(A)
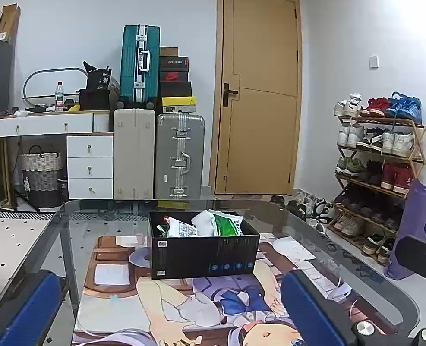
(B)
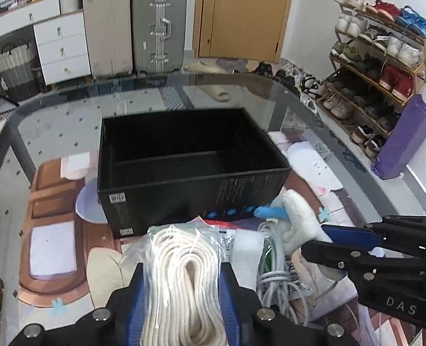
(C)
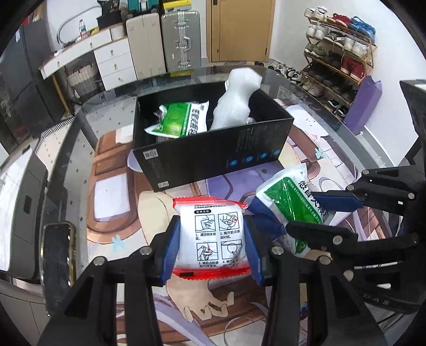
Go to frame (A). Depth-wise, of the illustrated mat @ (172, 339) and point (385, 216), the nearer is the illustrated mat @ (172, 339).
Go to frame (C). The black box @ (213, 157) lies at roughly 0.2 metres from the camera.
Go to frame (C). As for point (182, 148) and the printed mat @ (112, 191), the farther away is the printed mat @ (112, 191).
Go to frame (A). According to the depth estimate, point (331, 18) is 2.1 metres from the camera.
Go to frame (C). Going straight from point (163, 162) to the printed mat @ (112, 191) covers 0.1 metres.
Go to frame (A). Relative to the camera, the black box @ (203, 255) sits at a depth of 0.4 metres.
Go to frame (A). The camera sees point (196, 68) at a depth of 2.3 metres.
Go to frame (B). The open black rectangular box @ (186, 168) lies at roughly 0.3 metres from the camera.
